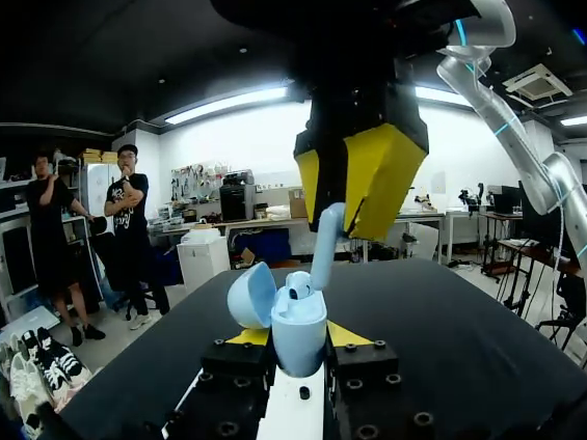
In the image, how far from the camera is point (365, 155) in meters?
0.065

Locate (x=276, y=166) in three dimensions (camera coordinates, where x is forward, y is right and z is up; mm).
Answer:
(3065, -239, 765)

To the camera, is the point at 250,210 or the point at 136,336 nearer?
the point at 136,336

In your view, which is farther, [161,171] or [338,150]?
[161,171]

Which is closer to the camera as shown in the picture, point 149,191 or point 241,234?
point 241,234

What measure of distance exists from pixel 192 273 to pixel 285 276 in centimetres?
189.6

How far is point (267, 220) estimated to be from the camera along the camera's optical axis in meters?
2.520

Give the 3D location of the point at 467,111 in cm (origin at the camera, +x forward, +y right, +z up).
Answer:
(251.0, 288.6, 195.9)

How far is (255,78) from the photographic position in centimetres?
257.6

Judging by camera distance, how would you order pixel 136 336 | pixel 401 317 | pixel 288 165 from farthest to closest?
1. pixel 288 165
2. pixel 136 336
3. pixel 401 317

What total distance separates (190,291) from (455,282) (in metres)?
2.437

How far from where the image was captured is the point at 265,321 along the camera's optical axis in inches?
3.24

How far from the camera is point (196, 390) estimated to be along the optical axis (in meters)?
0.048

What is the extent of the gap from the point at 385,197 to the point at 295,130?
3.210m

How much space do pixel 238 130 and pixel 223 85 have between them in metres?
0.767

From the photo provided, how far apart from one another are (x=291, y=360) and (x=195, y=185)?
11.766ft

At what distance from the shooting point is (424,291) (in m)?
0.395

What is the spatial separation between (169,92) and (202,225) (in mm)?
2345

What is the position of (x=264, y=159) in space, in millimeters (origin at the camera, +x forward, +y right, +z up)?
(3085, -423, 885)

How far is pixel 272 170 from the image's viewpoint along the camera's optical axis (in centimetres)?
307.3

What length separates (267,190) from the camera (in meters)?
3.004

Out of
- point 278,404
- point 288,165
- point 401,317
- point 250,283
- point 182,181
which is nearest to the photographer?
point 250,283

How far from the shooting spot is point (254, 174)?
10.223ft
